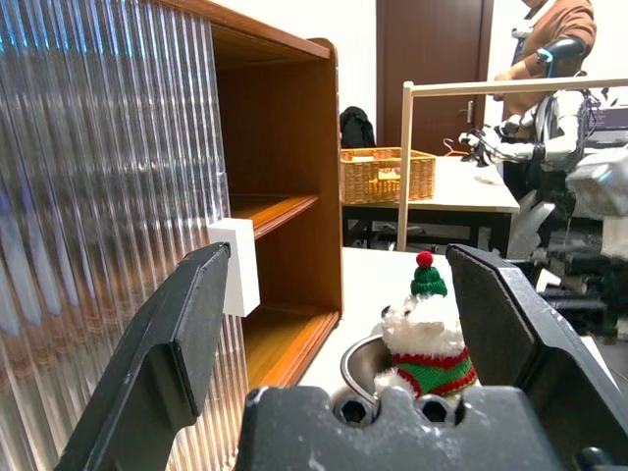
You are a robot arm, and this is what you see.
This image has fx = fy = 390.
The camera is separated from the surface at (x=425, y=402) by 64 mm.
In this image, the depth of the surface at (x=17, y=243) is roughly 141 mm.
The z-distance from the camera to the surface at (x=204, y=209) is 243 mm.
Measured from the camera, the surface at (x=233, y=454) is 281 mm away.
In camera coordinates, the surface at (x=202, y=203) has a depth of 242 mm.
The camera sees the surface at (x=112, y=137) at a depth of 177 mm.
